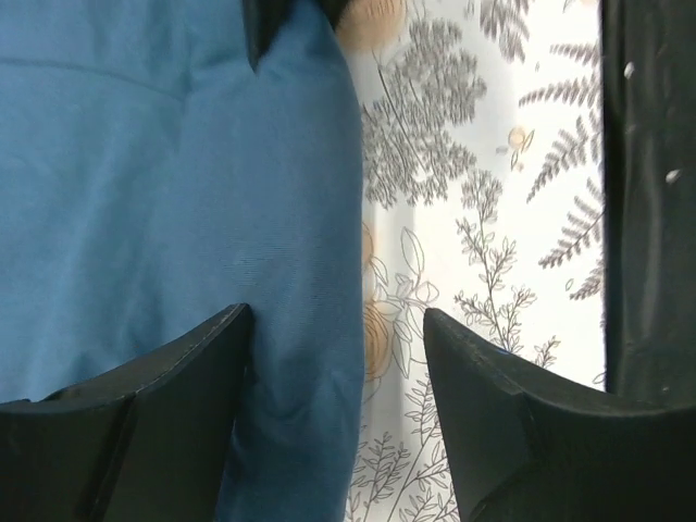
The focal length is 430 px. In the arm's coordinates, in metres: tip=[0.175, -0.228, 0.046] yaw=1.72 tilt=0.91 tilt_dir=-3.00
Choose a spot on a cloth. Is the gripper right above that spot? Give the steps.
Cloth: at (179, 185)
Going straight down, the gripper lands at: (335, 316)
Offset right in the picture ≈ -0.061 m
Offset up in the picture ≈ 0.050 m
Picture right, in the arm's axes = (cos(yaw), sin(yaw)) = (cos(1.72), sin(1.72)) = (-0.149, 0.989)
Picture up, in the arm's axes = (-sin(yaw), cos(yaw)) = (-0.989, -0.149)
Move = offset right · picture right + offset up · picture up = -0.061 · (-0.149, 0.989) + 0.050 · (-0.989, -0.149) = (-0.040, -0.068) m
New position = tip + move = (0.175, -0.228) + (-0.040, -0.068) = (0.135, -0.296) m
Length of the move = √((-0.040)² + (-0.068)²) = 0.079 m
Lined up (within 0.02 m)? 0.079 ≥ 0.02, so no
